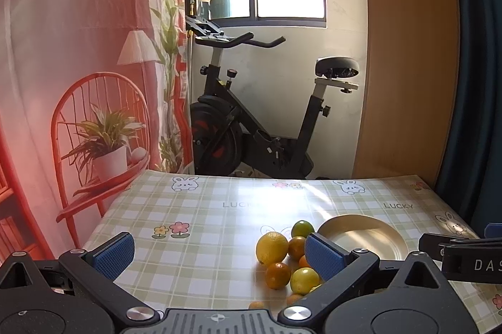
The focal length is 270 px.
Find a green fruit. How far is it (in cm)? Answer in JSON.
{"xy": [302, 228], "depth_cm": 46.4}
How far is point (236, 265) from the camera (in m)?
0.443
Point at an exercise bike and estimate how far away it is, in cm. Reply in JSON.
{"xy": [219, 117], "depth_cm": 141.3}
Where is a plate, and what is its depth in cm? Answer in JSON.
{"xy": [349, 231], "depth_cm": 49.3}
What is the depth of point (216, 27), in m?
1.331
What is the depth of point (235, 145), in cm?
143.2
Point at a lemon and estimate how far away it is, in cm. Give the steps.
Location: (272, 244)
Edge pixels: (255, 253), (287, 243)
Size in the image = sqrt((287 - 255)^2 + (253 - 243)^2) = 34 px
Actual size ≈ 5.6 cm
Distance from the camera = focal length * actual size / size in the image = 270 * 5.6 / 34 = 44.5 cm
